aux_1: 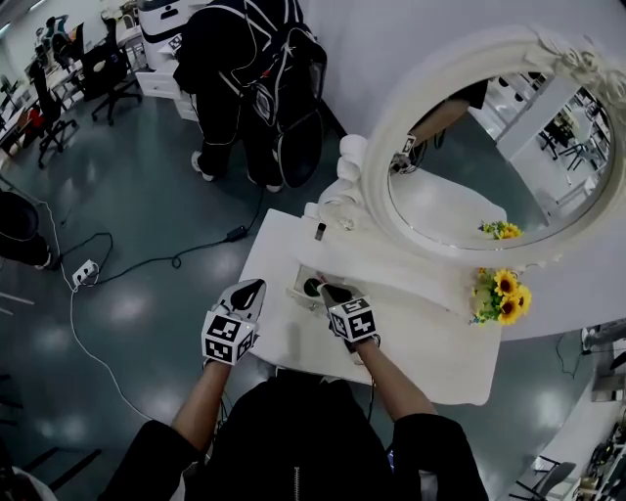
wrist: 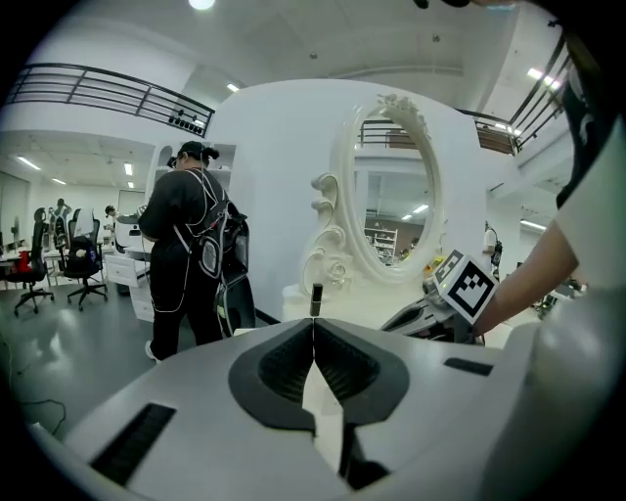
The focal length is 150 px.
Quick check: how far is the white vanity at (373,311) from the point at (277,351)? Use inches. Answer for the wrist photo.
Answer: 14.1
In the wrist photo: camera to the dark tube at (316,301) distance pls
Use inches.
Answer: 12.2
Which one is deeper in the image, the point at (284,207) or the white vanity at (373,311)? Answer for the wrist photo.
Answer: point at (284,207)
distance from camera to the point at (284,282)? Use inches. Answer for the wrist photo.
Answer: 53.7
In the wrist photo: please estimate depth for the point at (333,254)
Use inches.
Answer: 14.6
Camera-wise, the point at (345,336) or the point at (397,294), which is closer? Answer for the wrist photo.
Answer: point at (345,336)
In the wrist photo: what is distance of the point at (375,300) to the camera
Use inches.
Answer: 16.8
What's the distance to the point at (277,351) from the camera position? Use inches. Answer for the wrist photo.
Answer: 2.6
